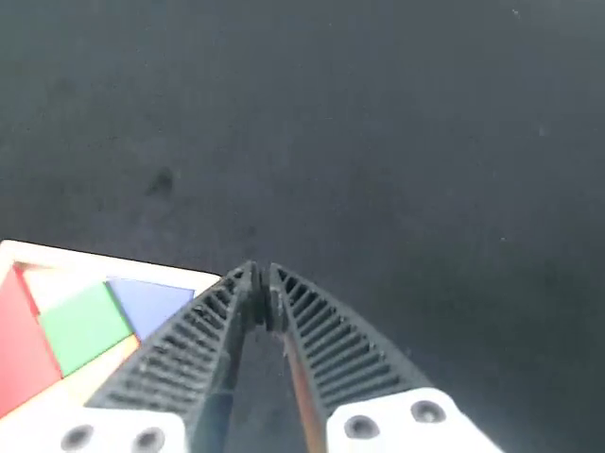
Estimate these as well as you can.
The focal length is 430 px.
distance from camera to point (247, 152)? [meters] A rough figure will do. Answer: Around 0.27 m
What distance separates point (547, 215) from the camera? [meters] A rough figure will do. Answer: Around 0.26 m
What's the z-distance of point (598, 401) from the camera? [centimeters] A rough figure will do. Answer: Around 21 cm
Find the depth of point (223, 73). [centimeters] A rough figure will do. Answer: Around 30 cm
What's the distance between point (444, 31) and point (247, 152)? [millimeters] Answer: Around 181 mm
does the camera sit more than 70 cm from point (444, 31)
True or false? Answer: False
